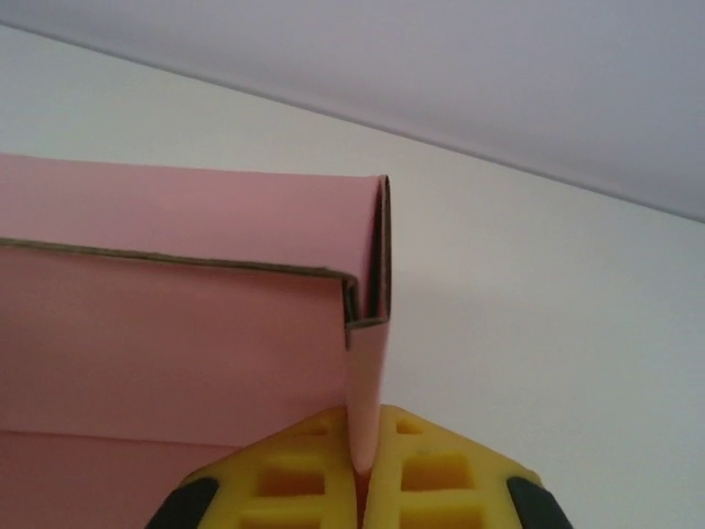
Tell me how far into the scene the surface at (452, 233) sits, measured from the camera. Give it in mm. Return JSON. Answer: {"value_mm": 388}
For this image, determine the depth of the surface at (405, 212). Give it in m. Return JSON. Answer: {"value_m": 0.394}
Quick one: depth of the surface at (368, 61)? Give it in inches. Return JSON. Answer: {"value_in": 18.7}
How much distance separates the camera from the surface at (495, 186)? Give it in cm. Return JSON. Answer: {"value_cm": 45.1}
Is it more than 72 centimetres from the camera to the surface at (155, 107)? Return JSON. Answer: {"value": false}
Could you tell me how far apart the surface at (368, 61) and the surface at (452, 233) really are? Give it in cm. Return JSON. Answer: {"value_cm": 22.7}
